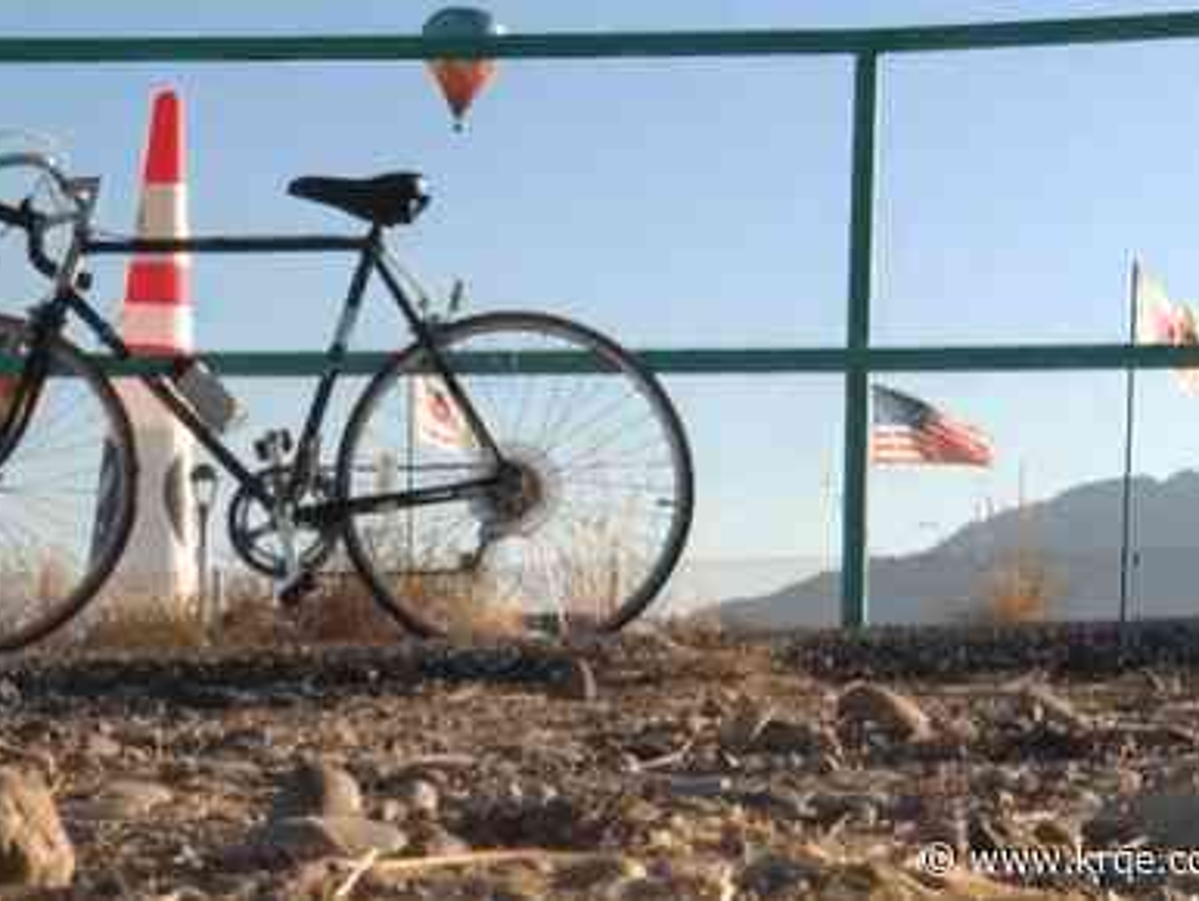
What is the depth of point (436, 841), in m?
2.649
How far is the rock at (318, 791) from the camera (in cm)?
300.0
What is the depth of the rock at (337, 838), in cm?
256.8
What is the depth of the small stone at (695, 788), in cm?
317.0
